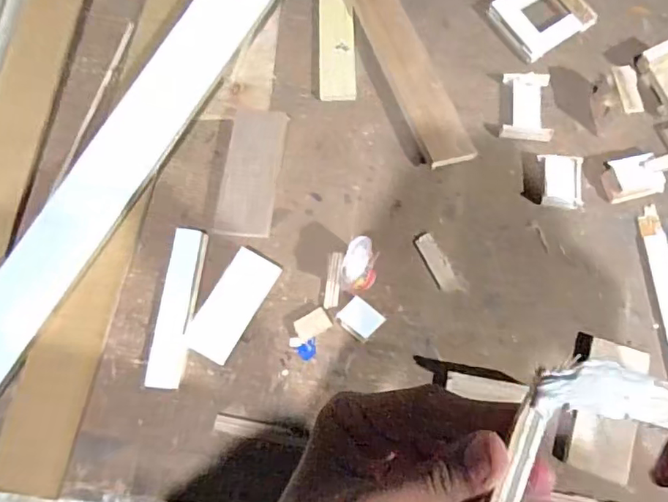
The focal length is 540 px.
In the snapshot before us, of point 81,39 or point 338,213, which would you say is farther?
point 81,39

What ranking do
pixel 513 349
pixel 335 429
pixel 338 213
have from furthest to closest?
pixel 338 213 → pixel 513 349 → pixel 335 429

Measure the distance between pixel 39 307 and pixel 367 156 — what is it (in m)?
0.471

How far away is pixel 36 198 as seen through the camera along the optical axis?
0.789 metres

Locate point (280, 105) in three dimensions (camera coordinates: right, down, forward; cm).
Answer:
(-7.5, -20.9, 78.0)

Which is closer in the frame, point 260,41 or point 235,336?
point 235,336

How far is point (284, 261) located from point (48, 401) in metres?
0.326

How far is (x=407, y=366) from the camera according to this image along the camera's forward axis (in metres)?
0.672

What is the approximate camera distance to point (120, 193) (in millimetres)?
759

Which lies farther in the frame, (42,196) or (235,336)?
(42,196)

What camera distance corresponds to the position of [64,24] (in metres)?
0.819

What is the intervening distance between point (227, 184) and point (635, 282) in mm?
543

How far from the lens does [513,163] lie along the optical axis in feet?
2.344

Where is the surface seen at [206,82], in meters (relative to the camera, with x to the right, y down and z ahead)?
(-0.178, -0.238, 0.776)

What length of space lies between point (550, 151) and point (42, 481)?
2.463 feet

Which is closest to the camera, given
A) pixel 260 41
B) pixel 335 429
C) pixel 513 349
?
pixel 335 429

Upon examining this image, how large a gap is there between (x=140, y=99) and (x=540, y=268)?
58.4 cm

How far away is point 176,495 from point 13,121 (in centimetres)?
54.8

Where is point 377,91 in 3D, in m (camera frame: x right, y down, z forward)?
(0.063, -0.230, 0.773)

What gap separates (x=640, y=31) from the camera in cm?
74.1

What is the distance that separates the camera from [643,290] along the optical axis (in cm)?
65.3

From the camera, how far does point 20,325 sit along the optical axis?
741 mm

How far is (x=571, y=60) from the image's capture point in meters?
0.751
